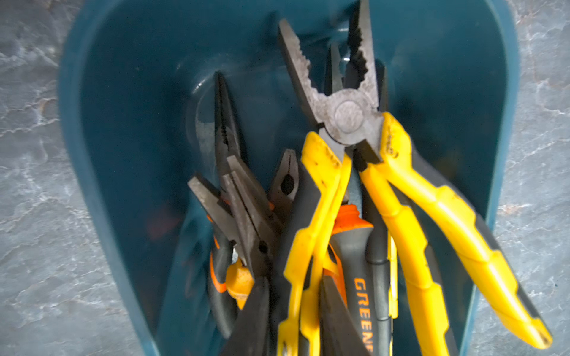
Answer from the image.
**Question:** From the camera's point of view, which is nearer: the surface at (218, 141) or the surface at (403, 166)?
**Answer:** the surface at (403, 166)

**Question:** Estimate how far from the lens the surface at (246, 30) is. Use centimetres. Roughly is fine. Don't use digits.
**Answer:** nine centimetres

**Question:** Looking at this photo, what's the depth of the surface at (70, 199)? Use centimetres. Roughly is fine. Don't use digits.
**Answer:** thirteen centimetres

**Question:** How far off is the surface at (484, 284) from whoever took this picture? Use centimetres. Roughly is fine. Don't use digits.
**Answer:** eight centimetres

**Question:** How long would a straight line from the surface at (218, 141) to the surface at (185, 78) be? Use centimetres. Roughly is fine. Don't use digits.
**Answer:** four centimetres

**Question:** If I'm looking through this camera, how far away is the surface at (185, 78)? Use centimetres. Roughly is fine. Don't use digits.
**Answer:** ten centimetres

